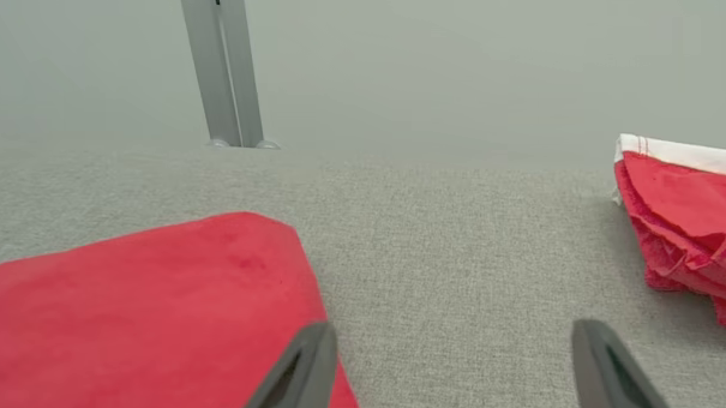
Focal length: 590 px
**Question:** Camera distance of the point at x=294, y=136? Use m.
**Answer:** 0.836

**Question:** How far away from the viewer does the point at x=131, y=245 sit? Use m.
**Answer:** 0.267

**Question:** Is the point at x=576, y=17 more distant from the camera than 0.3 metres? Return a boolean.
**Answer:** True

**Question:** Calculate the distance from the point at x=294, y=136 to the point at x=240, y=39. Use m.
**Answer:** 0.135

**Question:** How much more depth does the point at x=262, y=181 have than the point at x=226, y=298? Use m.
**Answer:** 0.184

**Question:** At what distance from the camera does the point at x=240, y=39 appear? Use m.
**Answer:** 0.791

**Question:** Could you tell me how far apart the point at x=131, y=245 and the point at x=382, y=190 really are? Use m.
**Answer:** 0.179

